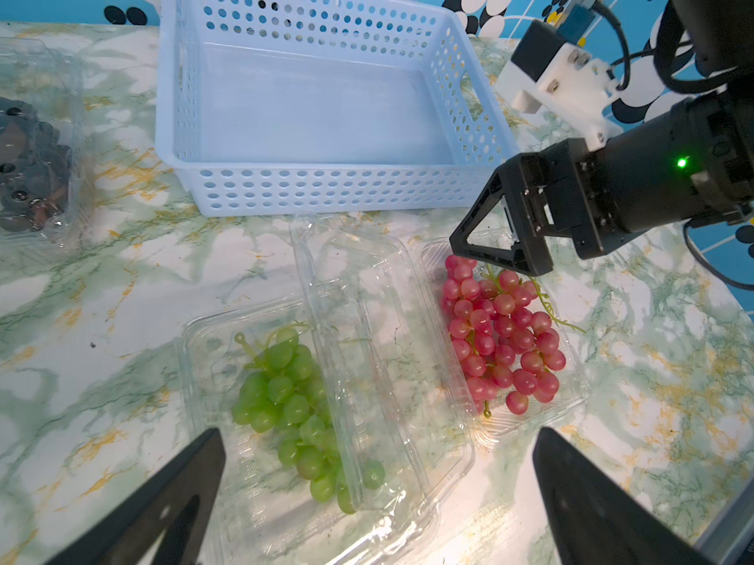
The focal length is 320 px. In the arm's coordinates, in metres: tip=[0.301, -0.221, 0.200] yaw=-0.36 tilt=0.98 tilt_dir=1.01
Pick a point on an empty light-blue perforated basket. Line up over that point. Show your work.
Empty light-blue perforated basket: pixel (335, 196)
Going straight down, the gripper lands at: (309, 443)
Error right in the image ~ 0.006 m
Error up in the image ~ 0.208 m
Image right, in the arm's axes = (cos(yaw), sin(yaw)) = (cos(-0.36), sin(-0.36)) = (0.936, -0.352)
Image up, in the arm's axes = (-sin(yaw), cos(yaw)) = (0.352, 0.936)
Move = error right * image right + error up * image up = 0.006 * (0.936, -0.352) + 0.208 * (0.352, 0.936) = (0.079, 0.193) m
Goal = tip + move = (0.301, -0.221) + (0.079, 0.193) = (0.380, -0.028) m
Length of the move = sqrt(0.079**2 + 0.193**2) = 0.209 m
Lined up to begin with (within 0.02 m)? 0.209 >= 0.02, so no
